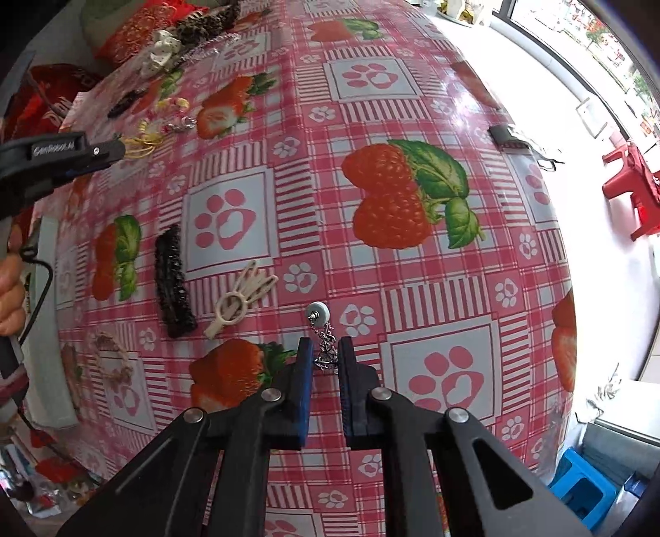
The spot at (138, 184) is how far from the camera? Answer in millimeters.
Roughly 184 mm from the viewpoint.

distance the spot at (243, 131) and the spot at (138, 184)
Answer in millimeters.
About 118 mm.

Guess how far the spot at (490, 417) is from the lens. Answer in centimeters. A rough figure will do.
It's 12 cm away.

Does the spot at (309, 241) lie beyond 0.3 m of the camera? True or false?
False

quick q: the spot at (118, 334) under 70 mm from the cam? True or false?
False

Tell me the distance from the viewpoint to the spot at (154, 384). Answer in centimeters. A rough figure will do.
It's 15 cm away.

